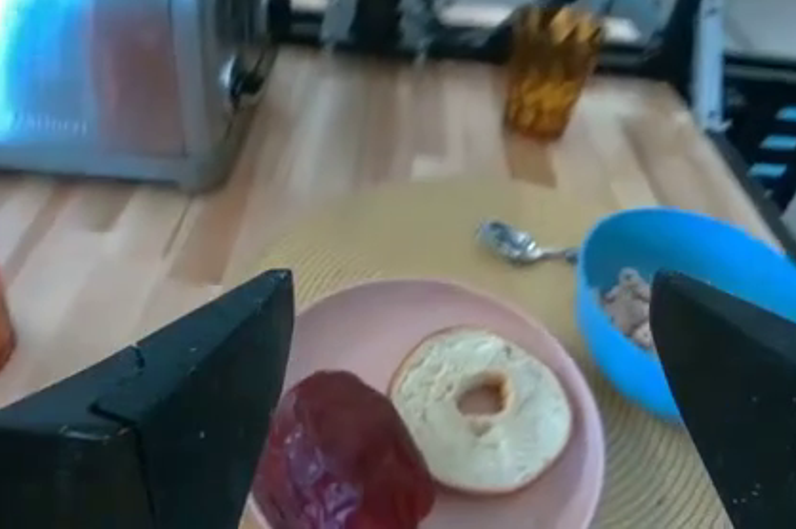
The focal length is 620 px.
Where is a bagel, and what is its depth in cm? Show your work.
Pixel: (490, 444)
Opposite edges: (444, 331), (526, 485)
Span in pixels = √((526 − 444)² + (485 − 331)²) = 174 px
Real span ≈ 9.8 cm
Depth = focal length × real span ÷ span in pixels = 620 × 9.8 ÷ 174 = 34.9 cm
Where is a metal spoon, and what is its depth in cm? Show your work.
Pixel: (503, 240)
Opposite edges: (477, 232), (552, 258)
Span in pixels = √((552 − 477)² + (258 − 232)²) = 79 px
Real span ≈ 6.2 cm
Depth = focal length × real span ÷ span in pixels = 620 × 6.2 ÷ 79 = 48.7 cm
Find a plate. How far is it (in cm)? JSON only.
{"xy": [358, 330], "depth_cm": 39.4}
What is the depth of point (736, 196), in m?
0.583
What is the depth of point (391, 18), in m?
0.712
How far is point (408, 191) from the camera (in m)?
0.533
